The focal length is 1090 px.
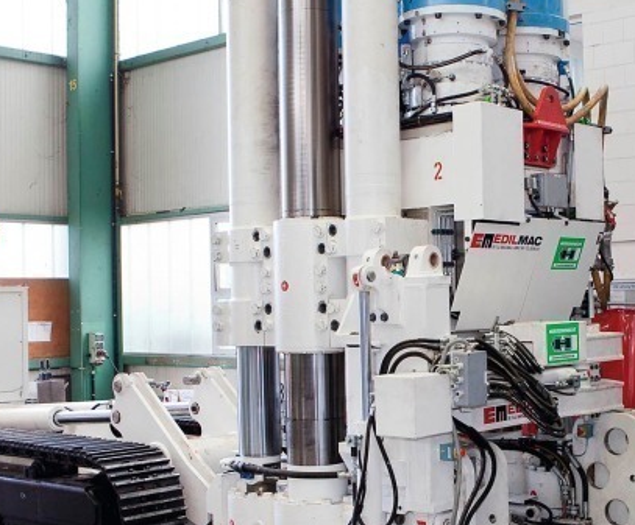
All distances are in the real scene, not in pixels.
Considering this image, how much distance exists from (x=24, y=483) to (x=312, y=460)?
263cm

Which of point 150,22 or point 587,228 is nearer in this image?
point 587,228

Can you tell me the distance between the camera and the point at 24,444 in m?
7.27

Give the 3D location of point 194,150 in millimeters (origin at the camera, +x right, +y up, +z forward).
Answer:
(-1658, 1516, 14940)

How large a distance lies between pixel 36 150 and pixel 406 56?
11.0m

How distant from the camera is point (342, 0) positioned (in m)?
5.40

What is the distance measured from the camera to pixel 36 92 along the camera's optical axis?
1578cm

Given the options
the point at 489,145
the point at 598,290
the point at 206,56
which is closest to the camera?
the point at 489,145

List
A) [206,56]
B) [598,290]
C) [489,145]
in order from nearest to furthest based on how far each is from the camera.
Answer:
[489,145], [598,290], [206,56]

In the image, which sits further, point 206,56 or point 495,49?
point 206,56

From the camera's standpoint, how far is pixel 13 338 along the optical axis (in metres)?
10.0

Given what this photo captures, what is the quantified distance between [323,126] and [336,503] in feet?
6.21

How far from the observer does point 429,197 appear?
5.33 m

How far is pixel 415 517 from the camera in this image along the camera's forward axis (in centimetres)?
481

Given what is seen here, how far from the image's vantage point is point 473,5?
5406 mm

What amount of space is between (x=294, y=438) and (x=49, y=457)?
2327 mm

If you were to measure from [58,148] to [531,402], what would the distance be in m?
12.0

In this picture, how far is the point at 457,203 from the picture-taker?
517 cm

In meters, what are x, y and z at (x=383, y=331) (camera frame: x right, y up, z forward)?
(0.30, -0.32, 5.00)

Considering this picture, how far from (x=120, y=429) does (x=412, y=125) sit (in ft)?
10.7

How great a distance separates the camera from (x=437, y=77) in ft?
17.9

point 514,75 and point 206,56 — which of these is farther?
point 206,56

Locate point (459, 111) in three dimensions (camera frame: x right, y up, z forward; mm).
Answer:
(675, 717, 5167)
